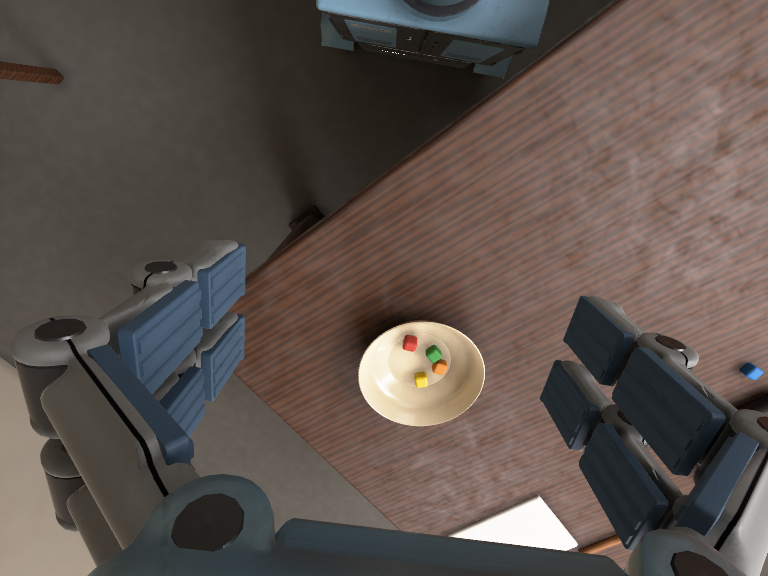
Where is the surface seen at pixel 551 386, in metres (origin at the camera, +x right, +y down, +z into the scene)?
(0.065, 0.038, 0.151)

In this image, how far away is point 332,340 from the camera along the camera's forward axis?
0.780 meters

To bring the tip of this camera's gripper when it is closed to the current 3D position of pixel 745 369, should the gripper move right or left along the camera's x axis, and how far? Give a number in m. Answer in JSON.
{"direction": "right", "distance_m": 0.711}

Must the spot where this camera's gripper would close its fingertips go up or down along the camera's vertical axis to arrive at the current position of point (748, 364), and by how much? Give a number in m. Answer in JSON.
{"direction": "down", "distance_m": 0.137}

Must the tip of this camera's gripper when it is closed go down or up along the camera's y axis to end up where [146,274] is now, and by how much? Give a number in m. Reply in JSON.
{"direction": "up", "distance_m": 0.018}

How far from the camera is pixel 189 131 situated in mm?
1330

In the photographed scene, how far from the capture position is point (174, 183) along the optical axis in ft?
4.597

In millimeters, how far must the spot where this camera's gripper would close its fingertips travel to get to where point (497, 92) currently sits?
576

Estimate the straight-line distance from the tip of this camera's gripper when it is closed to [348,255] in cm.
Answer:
56.9

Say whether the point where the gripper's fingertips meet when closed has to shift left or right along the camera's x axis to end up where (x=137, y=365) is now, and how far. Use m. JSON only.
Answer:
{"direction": "left", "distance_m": 0.060}

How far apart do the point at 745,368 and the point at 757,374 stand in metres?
0.020

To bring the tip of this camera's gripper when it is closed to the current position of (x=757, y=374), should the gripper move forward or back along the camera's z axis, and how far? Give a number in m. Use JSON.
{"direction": "forward", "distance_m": 0.618}

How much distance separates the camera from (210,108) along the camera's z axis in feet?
4.263

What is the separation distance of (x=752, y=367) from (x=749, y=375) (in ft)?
0.055

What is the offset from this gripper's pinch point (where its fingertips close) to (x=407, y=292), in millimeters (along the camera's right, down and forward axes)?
(36, -6, 587)

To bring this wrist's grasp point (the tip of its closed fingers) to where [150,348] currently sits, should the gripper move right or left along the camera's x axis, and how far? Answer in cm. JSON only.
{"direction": "left", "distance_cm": 5.9}

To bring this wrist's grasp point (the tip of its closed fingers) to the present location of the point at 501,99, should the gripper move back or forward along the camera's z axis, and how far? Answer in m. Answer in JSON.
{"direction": "forward", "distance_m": 0.452}

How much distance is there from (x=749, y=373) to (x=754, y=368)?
1.3cm

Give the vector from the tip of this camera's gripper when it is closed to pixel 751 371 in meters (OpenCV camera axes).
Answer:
(0.714, 0.149, 0.618)

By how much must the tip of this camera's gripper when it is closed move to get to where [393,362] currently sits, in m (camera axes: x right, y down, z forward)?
(0.011, 0.136, 0.643)
